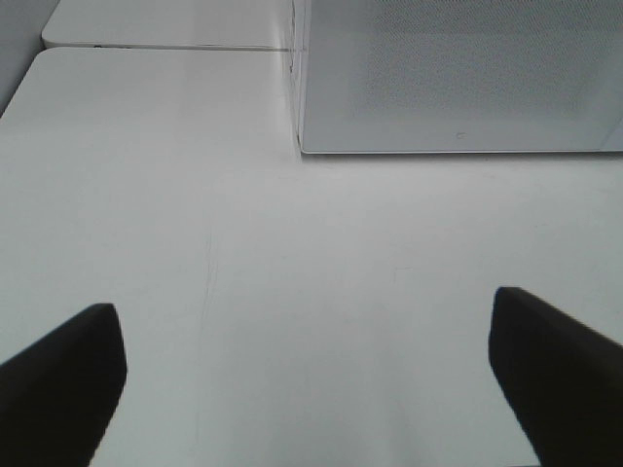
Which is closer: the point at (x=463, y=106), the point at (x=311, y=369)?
the point at (x=311, y=369)
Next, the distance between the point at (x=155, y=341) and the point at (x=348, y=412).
158mm
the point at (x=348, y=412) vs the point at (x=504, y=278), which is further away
the point at (x=504, y=278)
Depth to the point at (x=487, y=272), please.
441mm
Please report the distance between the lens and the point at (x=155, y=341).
379mm
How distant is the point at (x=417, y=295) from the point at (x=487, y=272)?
73mm
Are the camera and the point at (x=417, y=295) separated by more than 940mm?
no
